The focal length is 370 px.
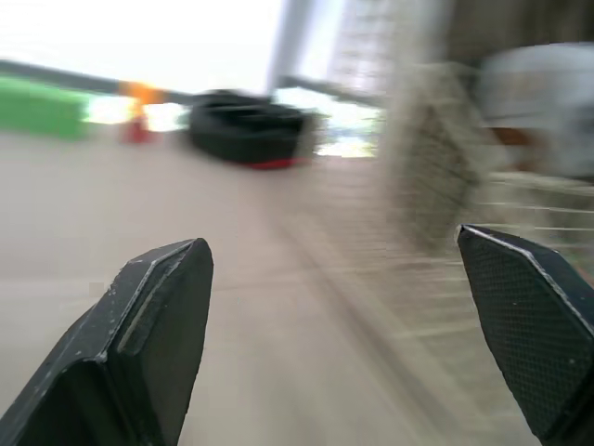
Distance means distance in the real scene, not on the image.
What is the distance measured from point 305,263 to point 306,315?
0.215ft

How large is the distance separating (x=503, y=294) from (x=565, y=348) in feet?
0.061

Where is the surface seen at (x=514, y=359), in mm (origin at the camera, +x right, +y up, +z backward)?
(44, -28, -75)

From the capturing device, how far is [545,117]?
188mm

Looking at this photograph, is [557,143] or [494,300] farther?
[557,143]

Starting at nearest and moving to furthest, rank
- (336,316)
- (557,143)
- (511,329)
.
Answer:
1. (511,329)
2. (557,143)
3. (336,316)

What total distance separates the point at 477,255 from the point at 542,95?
0.144 m

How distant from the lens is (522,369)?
72mm

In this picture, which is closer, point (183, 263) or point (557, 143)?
point (183, 263)

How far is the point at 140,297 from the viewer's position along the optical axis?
0.064 meters

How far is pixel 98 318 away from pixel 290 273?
238mm

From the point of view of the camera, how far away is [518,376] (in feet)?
0.241

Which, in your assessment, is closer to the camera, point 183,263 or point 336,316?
point 183,263

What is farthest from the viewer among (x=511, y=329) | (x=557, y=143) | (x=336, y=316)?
(x=336, y=316)

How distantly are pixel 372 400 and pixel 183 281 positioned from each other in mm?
168

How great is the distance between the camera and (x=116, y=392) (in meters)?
0.057

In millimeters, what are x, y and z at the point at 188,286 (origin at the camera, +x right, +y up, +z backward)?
(-24, -14, -79)

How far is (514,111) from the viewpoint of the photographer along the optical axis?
7.66 inches

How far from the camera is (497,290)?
81 mm

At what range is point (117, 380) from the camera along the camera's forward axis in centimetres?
5.7

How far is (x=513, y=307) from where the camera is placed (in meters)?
0.075

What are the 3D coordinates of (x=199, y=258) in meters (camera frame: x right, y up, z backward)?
(-0.024, -0.009, -0.088)

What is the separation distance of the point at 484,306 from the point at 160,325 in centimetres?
7.2
